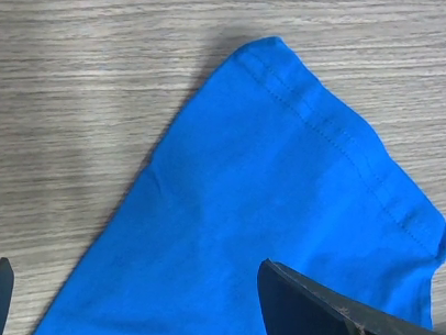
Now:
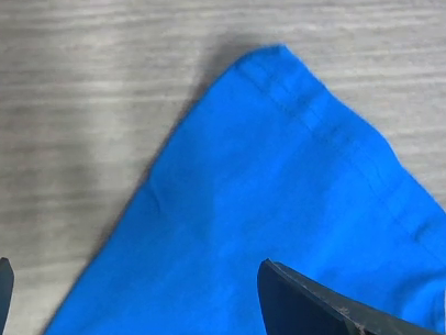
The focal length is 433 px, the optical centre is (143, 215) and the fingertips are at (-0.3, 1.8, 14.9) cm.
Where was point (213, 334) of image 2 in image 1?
[209, 315]
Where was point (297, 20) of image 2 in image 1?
[284, 14]
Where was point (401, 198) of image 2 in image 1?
[390, 188]
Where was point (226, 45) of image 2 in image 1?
[217, 37]
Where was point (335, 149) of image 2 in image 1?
[327, 139]
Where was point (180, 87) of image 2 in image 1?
[173, 76]
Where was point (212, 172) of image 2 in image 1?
[209, 159]
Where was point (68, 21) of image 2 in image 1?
[67, 12]
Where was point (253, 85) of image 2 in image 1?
[250, 75]
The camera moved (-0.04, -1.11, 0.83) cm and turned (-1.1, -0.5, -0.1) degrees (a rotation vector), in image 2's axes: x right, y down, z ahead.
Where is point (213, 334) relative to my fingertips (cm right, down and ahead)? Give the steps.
In image 1: (209, 315)
Lens distortion: small
Without the rotation = (209, 315) rotated by (1.1, 0.5, 0.1) degrees = (212, 307)
Disparity in y = 307 - 334 = -27 px
Pixels from centre = 307 - 215 = 92 px
Depth = (focal length · move down - pixels from centre · move ahead) / disparity = (433 · (-1.11) - 92 · 0.83) / (-27) = (-480.63 - 76.36) / (-27) = -556.99 / (-27) = 20.6 cm
Right of the camera = (x - centre x) · depth / focal length = (213 - 143) · 20.6 / 433 = 3.3 cm
Down from the camera = (y - centre y) · depth / focal length = (334 - 215) · 20.6 / 433 = 5.7 cm
Offset = (right, down, depth) - fingertips = (3.3, 5.7, 20.6) - (-0.3, 1.8, 14.9) = (3.6, 3.9, 5.7) cm
Would closing now pinch that exact spot? no
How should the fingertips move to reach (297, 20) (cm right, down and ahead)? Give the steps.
In image 1: (284, 14)
Lens distortion: small
Without the rotation = (284, 14) rotated by (1.1, 0.5, 0.1) degrees = (290, 3)
Disparity in y = 3 - 20 = -17 px
Pixels from centre = 3 - 215 = -212 px
Depth = (focal length · move down - pixels from centre · move ahead) / disparity = (433 · (-1.11) - (-212) · 0.83) / (-17) = (-480.63 - (-175.96)) / (-17) = -304.67 / (-17) = 17.9 cm
Right of the camera = (x - centre x) · depth / focal length = (297 - 143) · 17.9 / 433 = 6.4 cm
Down from the camera = (y - centre y) · depth / focal length = (20 - 215) · 17.9 / 433 = -8.1 cm
Offset = (right, down, depth) - fingertips = (6.4, -8.1, 17.9) - (-0.3, 1.8, 14.9) = (6.7, -9.9, 3.0) cm
Would closing now pinch that exact spot? no
